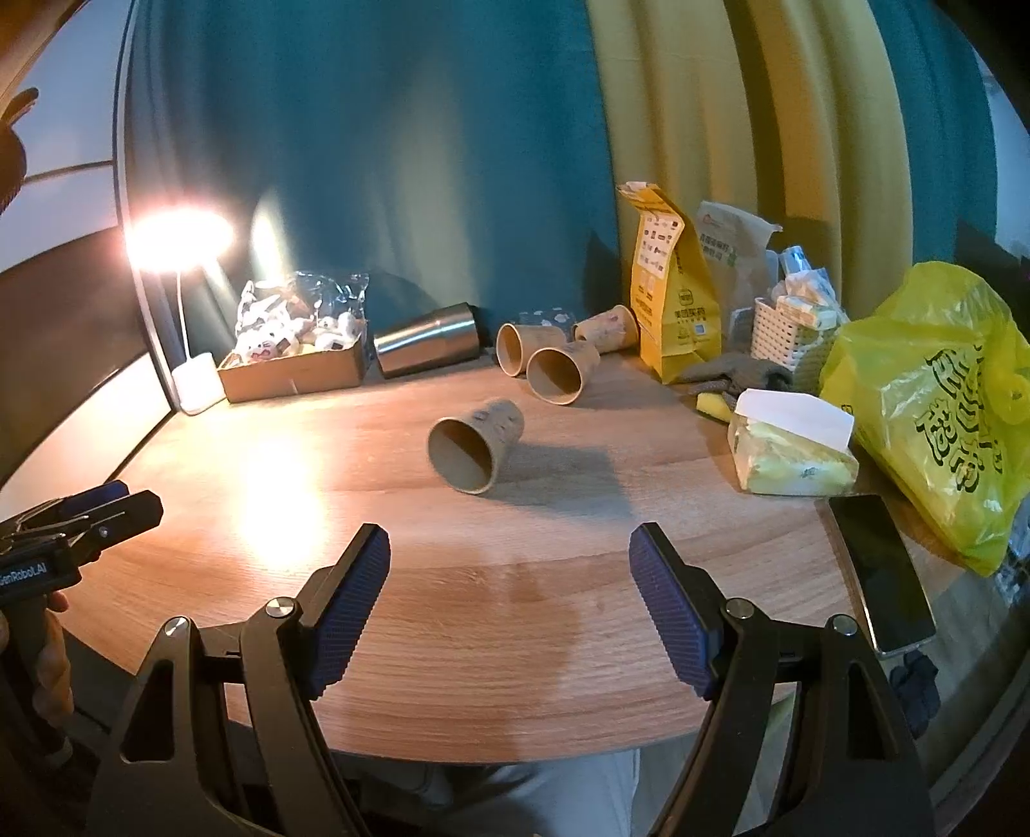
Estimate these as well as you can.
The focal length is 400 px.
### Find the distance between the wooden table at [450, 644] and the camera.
About 9.0 inches from the camera.

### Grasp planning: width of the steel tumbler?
It's about 3.1 inches across.

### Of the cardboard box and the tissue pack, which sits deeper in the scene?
My answer is the cardboard box.

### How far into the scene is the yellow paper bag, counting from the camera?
Maybe 17.5 inches.

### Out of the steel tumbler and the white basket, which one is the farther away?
The steel tumbler.

